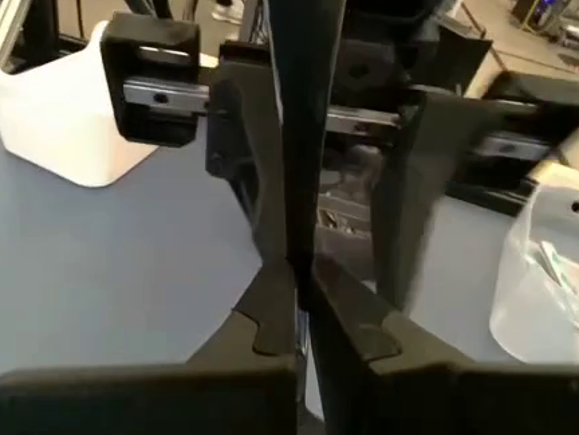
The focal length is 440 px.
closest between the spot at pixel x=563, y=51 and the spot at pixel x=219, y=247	the spot at pixel x=219, y=247
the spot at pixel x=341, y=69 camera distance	0.163 meters
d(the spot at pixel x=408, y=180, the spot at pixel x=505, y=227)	0.411 meters
